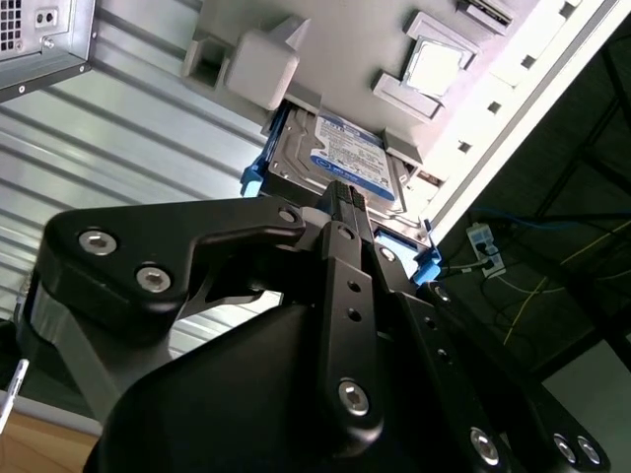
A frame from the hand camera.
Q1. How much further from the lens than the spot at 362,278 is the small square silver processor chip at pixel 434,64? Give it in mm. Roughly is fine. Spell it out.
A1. one hundred ninety-one millimetres

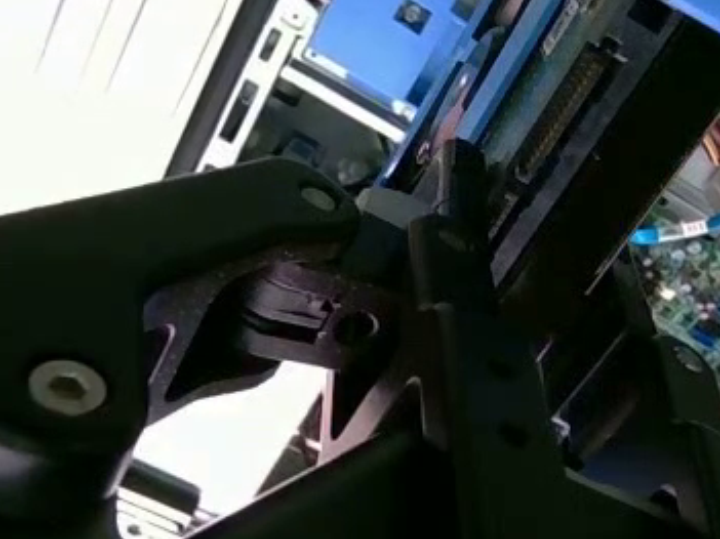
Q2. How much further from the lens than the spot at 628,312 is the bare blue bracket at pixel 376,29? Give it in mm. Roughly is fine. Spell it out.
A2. one hundred sixty-two millimetres

